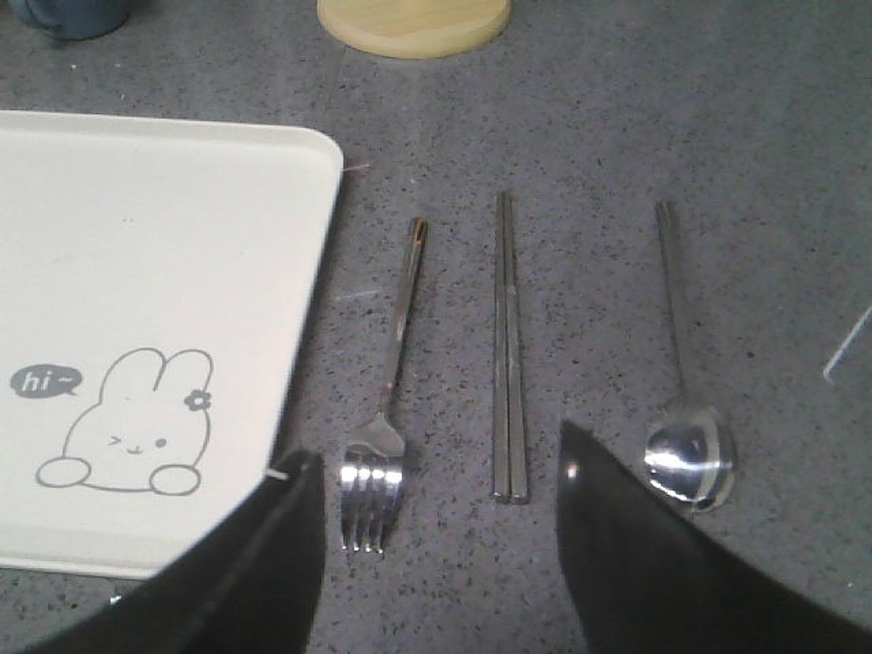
Which side of the fingers is the fork on, and how far over? Roughly is fine. Answer: Relative to the jaws, the side-to-side position of the fork is 1 inch to the left.
Going 3 inches along the direction the fingers point: short of the spoon still? Write 1 for yes and 0 for no. Answer: 1
Is the spoon located at the right of the gripper, in this picture? Write 1 for yes and 0 for no. Answer: 1
The fork is how far from the camera? Roughly is fine. Answer: The depth at the fork is 11 inches.
